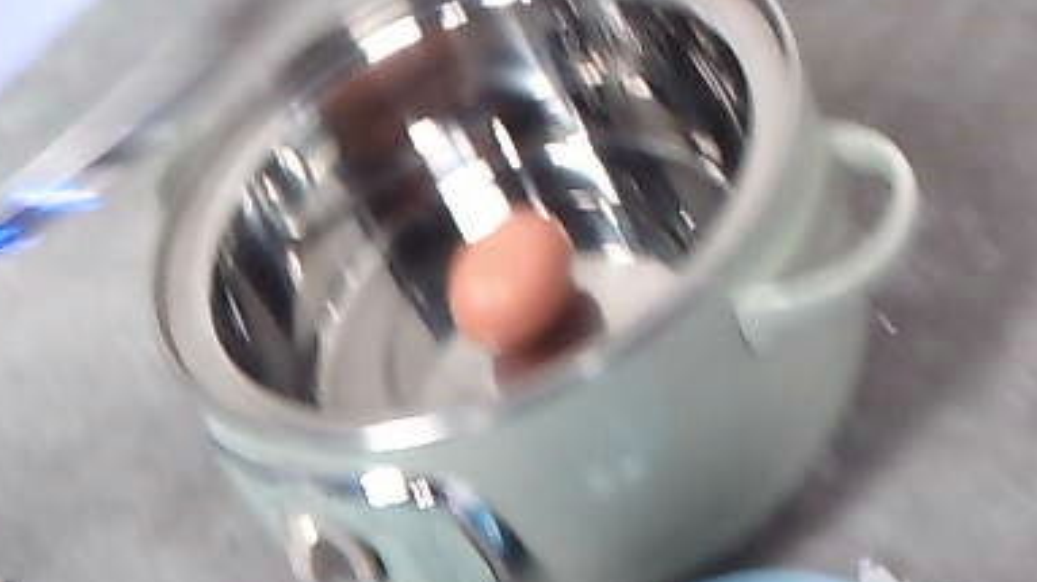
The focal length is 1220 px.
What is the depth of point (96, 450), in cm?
60.3
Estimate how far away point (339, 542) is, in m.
0.383
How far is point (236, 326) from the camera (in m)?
0.441
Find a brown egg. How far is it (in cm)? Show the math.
Location: (510, 277)
Edge pixels: (457, 327), (570, 243)
Apparent span = √((570 − 457)² + (327 − 243)²) = 141 px
True span ≈ 5.3 cm
Depth = focal length × true span ÷ apparent span = 1220 × 5.3 ÷ 141 = 45.9 cm
